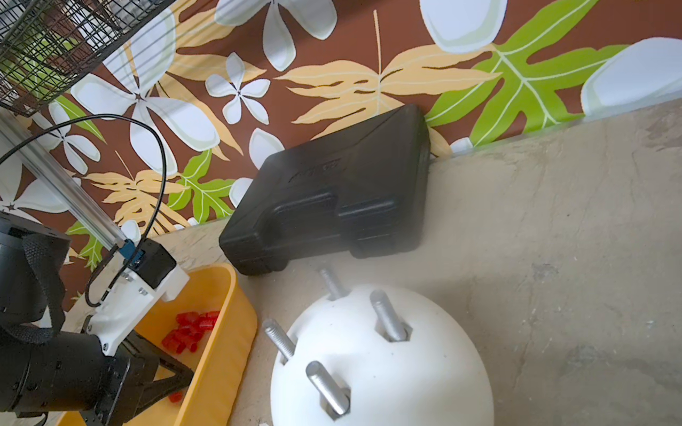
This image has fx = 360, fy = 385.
> Which object has the greater depth, the surface at (240, 399) or the surface at (298, 8)? Format: JSON
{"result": "surface at (298, 8)"}
> Need depth of the surface at (115, 317) from the camera. Give it in inches. Round it. Format: JSON
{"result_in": 11}
> So how far away from us is the surface at (87, 353) in this picture (inches)? Round it. Format: JSON
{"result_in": 10}
> How far away from the viewer does the surface at (410, 197) sit (inches)? Round it. Format: JSON
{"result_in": 14}
> Estimate the distance that separates the surface at (240, 399) and the surface at (298, 8). Give it in inches. Round it. Format: JSON
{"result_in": 16}
> camera to the surface at (318, 242) distance pls
Give it in inches. Round it. Format: JSON
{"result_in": 15}
